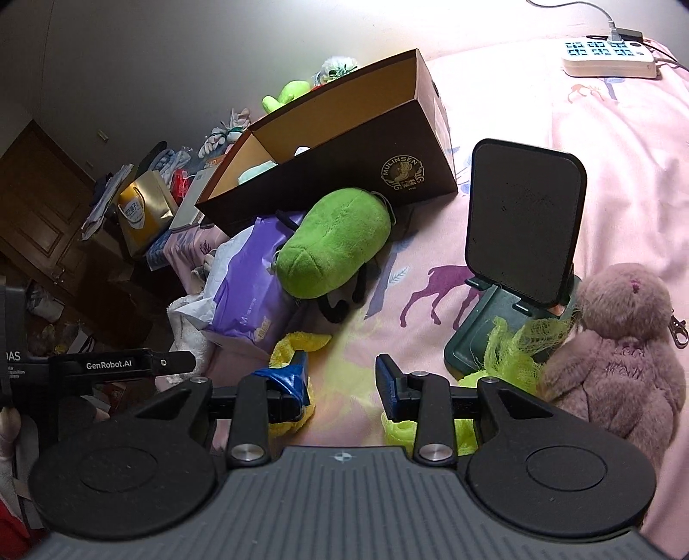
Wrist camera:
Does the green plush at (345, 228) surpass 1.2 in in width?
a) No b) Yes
b
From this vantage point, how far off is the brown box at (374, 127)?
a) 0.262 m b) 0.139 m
a
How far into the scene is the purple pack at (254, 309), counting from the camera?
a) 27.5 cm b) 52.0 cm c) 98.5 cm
a
